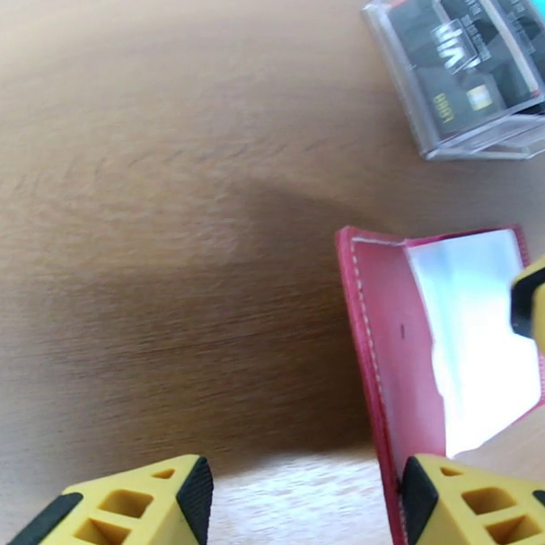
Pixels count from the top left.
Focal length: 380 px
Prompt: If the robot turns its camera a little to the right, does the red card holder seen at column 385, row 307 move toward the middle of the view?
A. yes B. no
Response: A

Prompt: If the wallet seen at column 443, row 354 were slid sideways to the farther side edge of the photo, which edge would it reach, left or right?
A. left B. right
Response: A

